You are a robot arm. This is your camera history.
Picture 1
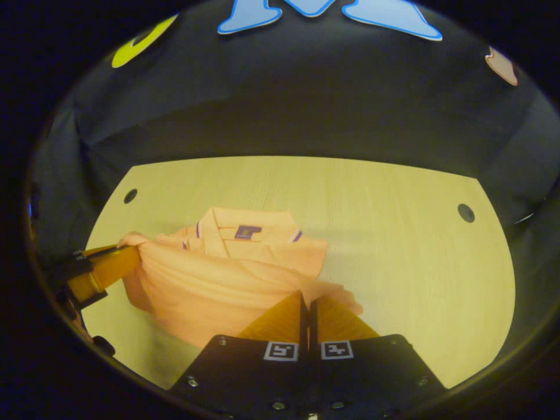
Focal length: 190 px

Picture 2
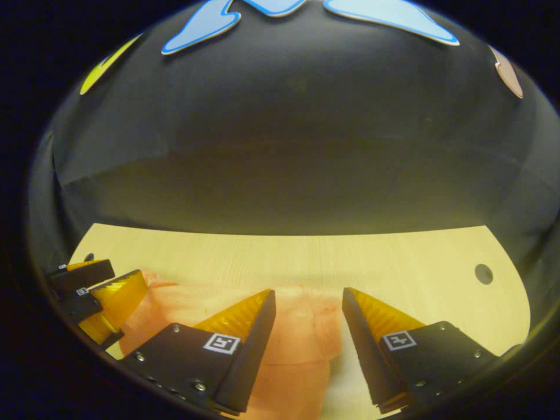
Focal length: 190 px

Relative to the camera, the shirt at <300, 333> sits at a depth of 20.8 cm.
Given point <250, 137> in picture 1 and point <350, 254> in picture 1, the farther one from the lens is point <250, 137> in picture 1.
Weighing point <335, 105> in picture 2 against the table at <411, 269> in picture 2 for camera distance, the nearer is point <335, 105> in picture 2.
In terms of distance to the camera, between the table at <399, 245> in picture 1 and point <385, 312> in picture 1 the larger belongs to the table at <399, 245> in picture 1.
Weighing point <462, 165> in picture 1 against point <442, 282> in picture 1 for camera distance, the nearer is point <442, 282> in picture 1.
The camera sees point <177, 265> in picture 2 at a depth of 32.5 cm.
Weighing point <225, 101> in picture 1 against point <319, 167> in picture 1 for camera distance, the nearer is point <225, 101> in picture 1.
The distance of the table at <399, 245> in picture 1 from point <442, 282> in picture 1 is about 11.6 cm.
